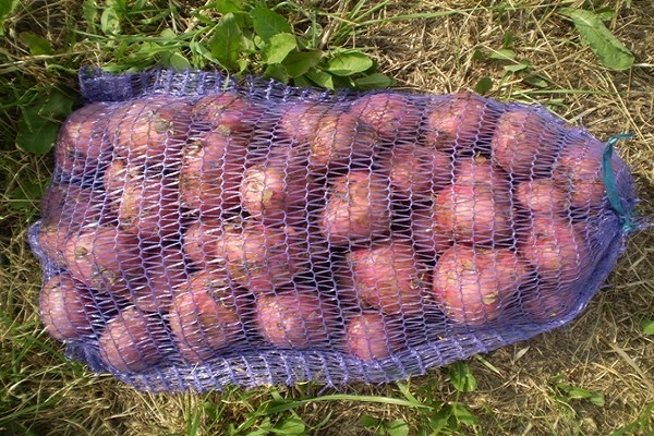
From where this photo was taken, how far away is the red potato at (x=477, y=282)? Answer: 81.8 cm, roughly.
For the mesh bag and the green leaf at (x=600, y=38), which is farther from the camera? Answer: The green leaf is further.
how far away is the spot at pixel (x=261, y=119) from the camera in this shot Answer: Estimated at 87.5 cm.
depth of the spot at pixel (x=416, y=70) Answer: Somewhere near 100.5 cm.
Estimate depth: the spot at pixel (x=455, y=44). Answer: 100.5 cm from the camera.
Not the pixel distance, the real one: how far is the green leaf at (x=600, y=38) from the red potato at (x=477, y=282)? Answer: Best guess: 33.7 cm.
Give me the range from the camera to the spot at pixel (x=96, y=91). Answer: About 95.9 cm.
